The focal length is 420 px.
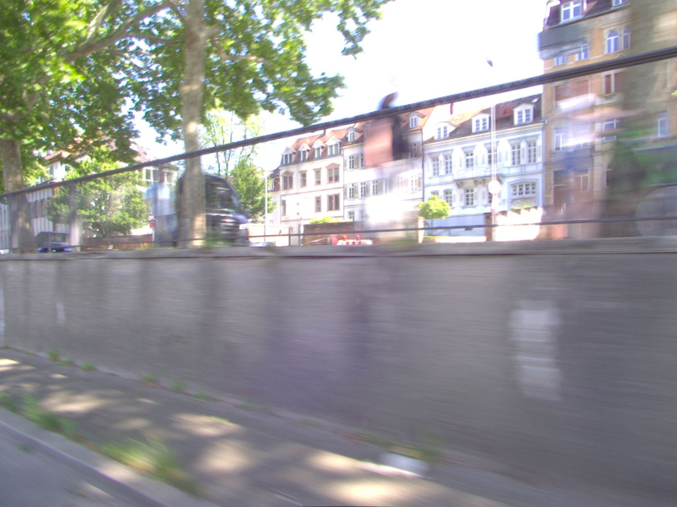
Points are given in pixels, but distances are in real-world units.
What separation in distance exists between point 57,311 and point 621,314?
6547 millimetres

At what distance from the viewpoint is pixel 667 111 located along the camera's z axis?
7.48 feet

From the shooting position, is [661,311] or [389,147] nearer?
[661,311]

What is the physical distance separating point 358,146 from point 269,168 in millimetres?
931

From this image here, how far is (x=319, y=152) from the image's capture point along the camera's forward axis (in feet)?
11.7

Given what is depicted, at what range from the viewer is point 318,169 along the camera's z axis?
3567 millimetres

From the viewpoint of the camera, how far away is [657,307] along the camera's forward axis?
84.8 inches

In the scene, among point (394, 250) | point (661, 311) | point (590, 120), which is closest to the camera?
point (661, 311)

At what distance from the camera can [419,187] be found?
3.05m

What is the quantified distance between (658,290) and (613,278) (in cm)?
21

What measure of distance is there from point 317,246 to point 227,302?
1.00m

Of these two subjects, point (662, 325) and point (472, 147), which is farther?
point (472, 147)

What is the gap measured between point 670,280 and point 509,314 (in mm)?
826

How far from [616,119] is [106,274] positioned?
5314 mm

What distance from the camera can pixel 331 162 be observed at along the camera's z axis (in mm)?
3478

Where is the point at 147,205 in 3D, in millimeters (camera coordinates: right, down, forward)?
(-2743, -665, 6030)

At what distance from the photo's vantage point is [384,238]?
12.2 ft

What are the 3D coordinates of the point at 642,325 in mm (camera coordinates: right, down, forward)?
(1634, 374, 2207)

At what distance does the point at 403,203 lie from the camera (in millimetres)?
3140

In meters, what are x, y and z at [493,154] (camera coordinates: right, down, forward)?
(1.03, -0.64, 2.75)

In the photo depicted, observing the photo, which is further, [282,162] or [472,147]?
[282,162]

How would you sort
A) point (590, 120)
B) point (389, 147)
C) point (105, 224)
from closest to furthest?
point (590, 120)
point (389, 147)
point (105, 224)

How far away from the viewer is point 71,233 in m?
5.87
